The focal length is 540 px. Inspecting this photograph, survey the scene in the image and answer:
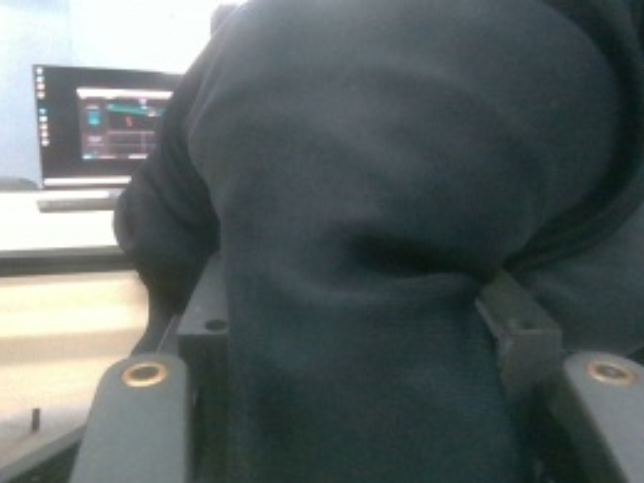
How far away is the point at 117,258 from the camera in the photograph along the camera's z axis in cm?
100.6

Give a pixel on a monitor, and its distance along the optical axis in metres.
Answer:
[102,125], 1.544 metres

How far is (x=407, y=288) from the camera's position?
0.243 ft

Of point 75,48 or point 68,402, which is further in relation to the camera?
point 75,48

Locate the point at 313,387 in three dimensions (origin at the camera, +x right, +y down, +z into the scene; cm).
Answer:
(-0.1, 1.9, 7.0)

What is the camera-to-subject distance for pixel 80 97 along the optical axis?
1.51 metres

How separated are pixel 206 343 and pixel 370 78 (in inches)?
1.77

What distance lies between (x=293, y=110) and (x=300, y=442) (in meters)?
0.05

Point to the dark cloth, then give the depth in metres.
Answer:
(402, 241), 0.074 metres

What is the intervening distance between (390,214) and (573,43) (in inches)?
1.58

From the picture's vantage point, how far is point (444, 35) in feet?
0.26

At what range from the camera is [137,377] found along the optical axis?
7.2cm

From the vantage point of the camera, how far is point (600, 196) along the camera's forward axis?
0.309 feet

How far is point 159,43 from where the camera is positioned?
3363 millimetres

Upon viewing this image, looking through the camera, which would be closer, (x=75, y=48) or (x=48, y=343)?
(x=48, y=343)

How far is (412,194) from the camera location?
7.4 cm

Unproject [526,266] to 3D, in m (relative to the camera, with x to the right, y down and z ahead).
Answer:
(0.035, 0.004, 0.095)

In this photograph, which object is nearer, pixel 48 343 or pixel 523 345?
pixel 523 345

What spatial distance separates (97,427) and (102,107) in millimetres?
1648
